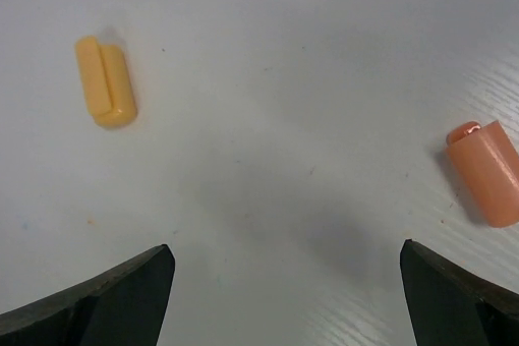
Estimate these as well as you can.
Prompt: Asked which side of the orange cap at (494, 173) the yellow cap at (108, 79) is on, which answer would be a lie, left or right?
Response: Right.

Prompt: If the yellow cap at (108, 79) switched sides relative to the gripper, would it end up on the camera's right?
Response: Yes.

Prompt: Sweeping your eyes across from the left edge, would the orange cap at (494, 173) be seen after or before the midpoint?
Response: After.

